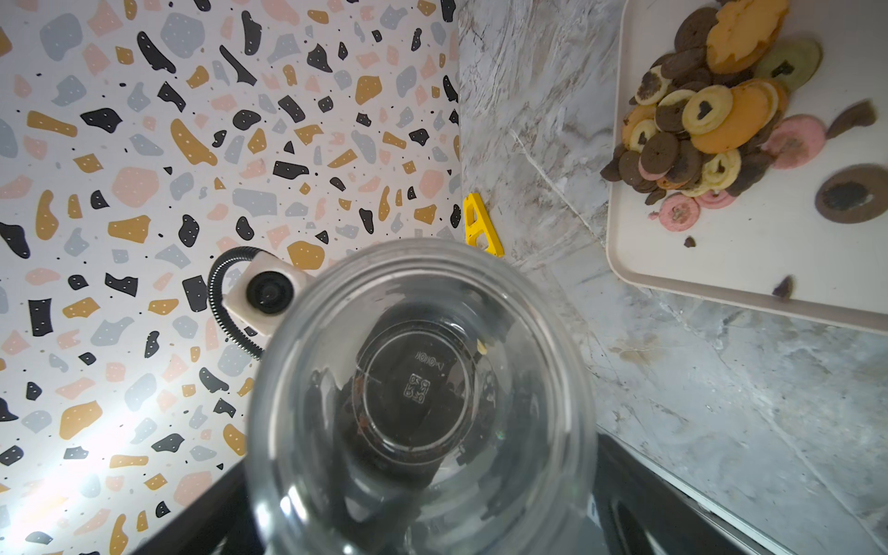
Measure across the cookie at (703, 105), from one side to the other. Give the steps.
Actual span ≈ 3.0 cm
Opposite edges: (693, 94), (722, 124)
Span in pixels = √((722 − 693)² + (124 − 94)²) = 42 px
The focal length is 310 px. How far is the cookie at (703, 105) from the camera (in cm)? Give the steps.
Depth = focal length × actual span / span in pixels = 310 × 3.0 / 42 = 22.1 cm
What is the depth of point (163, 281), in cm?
51.6
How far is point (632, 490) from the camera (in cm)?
7.4
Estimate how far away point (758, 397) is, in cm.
24.5
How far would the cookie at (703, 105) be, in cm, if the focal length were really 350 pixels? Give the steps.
Depth = focal length × actual span / span in pixels = 350 × 3.0 / 42 = 25.0 cm
